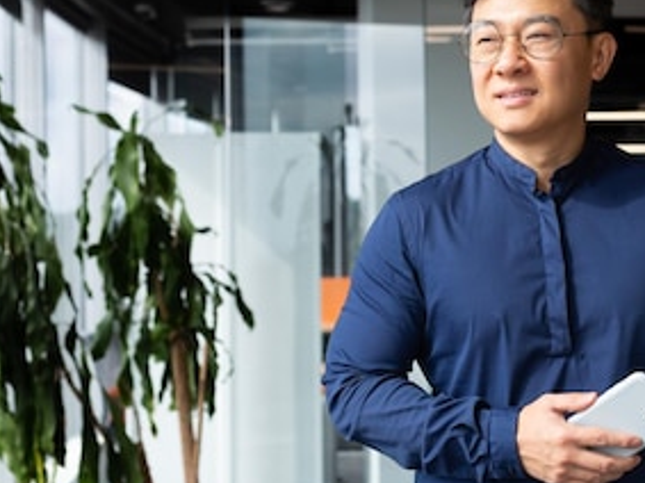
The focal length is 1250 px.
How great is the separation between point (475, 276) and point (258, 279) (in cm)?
384

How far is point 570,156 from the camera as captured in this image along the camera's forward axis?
1.67m

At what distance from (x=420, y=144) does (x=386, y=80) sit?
1.04ft

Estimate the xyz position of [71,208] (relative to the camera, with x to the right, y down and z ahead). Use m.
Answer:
(-1.01, -0.13, 5.10)

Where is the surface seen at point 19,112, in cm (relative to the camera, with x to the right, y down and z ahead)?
(-119, -51, 495)

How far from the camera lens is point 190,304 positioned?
4561 mm

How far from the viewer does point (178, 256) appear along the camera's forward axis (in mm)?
4525

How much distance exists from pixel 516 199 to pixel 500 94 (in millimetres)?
143

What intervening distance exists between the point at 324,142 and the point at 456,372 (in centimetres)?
383

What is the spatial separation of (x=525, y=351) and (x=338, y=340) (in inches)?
10.0

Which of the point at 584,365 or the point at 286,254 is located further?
the point at 286,254

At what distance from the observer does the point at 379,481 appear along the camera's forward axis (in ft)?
17.6

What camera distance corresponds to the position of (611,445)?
4.70 ft

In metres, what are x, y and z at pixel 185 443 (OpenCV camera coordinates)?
(-0.50, 0.73, 4.58)

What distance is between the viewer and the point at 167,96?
535 cm

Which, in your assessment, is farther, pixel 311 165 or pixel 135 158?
pixel 311 165

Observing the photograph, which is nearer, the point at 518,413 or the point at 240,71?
the point at 518,413

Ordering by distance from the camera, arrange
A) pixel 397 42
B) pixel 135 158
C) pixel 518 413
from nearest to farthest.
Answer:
pixel 518 413, pixel 135 158, pixel 397 42

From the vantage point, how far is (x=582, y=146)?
5.54 ft

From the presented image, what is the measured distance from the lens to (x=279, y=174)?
17.7 feet

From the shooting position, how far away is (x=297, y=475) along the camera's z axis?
542 cm

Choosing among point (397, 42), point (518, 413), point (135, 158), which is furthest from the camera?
point (397, 42)

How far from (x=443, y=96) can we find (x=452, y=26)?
327 mm
